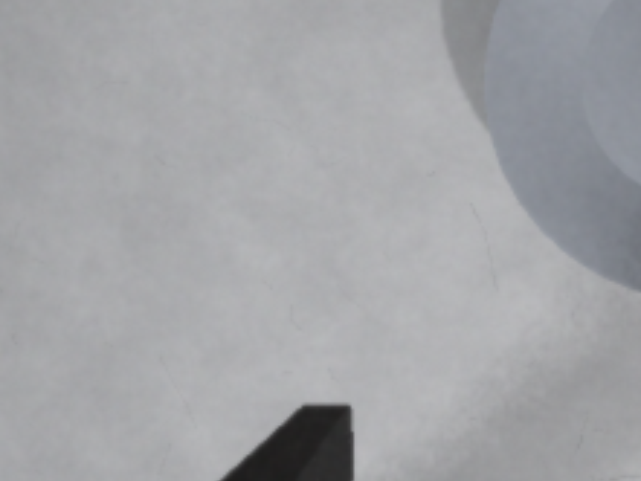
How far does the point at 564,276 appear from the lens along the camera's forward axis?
41.3 centimetres

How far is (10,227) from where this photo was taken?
488 mm

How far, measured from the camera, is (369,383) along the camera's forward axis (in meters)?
0.463

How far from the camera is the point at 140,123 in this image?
1.468 feet
